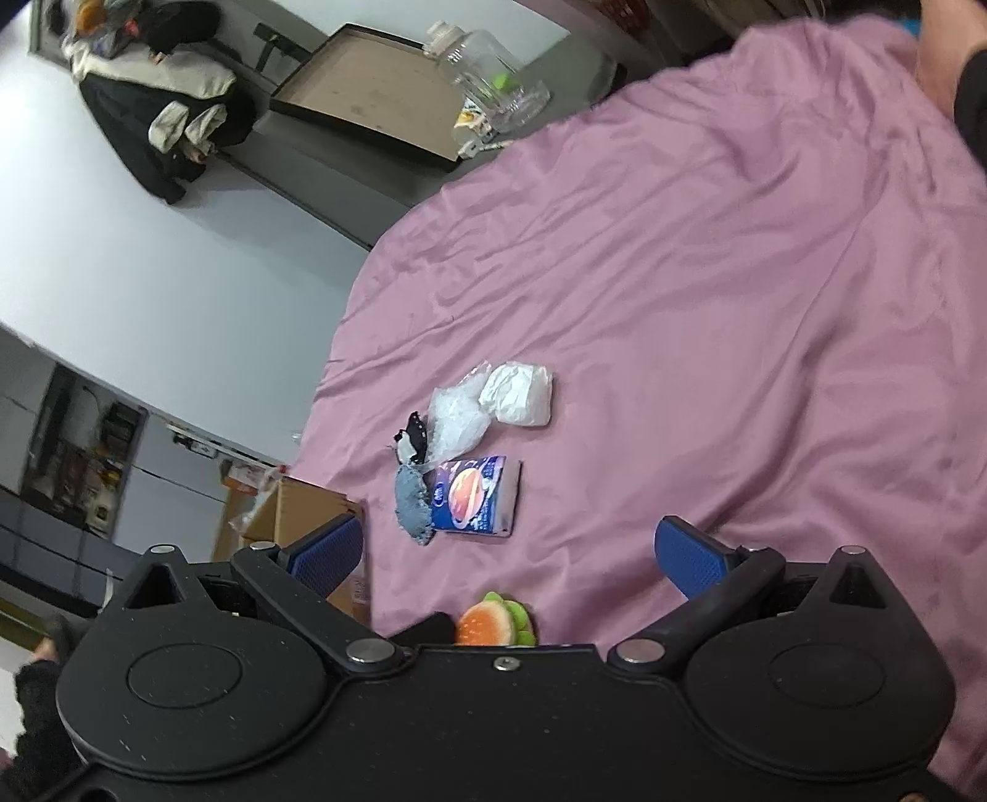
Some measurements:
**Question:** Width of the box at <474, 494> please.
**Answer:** 5.0 cm.

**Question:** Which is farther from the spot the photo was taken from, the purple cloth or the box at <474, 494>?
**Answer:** The box.

